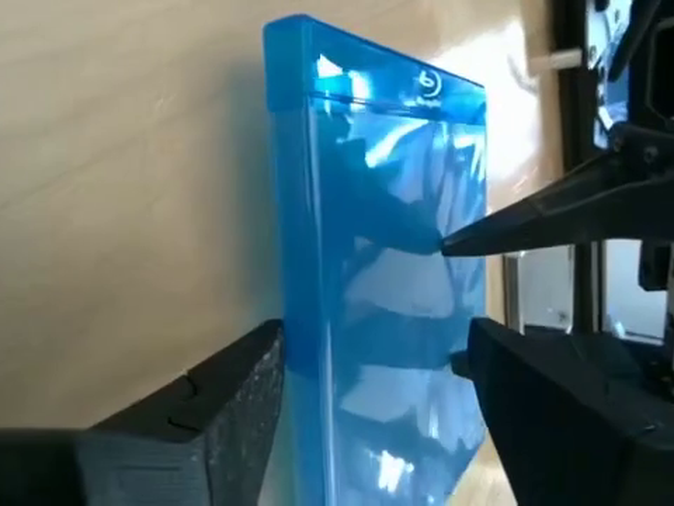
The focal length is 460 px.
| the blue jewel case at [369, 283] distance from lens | 4.8 in |
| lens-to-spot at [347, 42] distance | 4.1 in |
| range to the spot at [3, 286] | 2.8 in |
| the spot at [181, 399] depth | 2.5 in |
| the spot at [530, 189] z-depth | 12.3 in |
